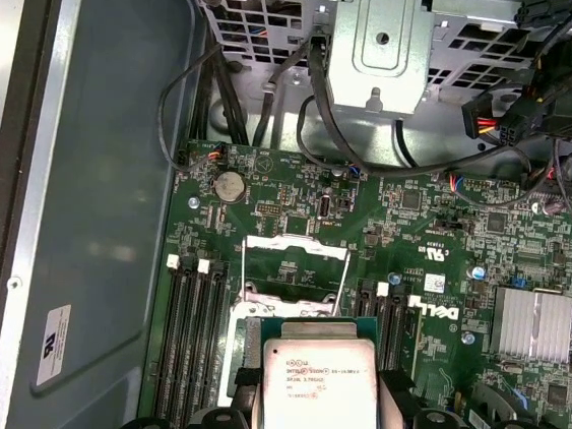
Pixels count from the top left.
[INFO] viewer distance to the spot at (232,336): 0.269 m
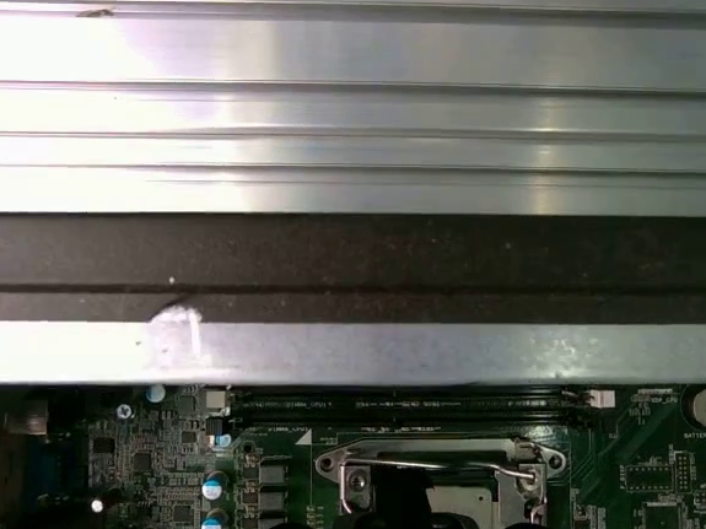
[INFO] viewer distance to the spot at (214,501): 0.193 m
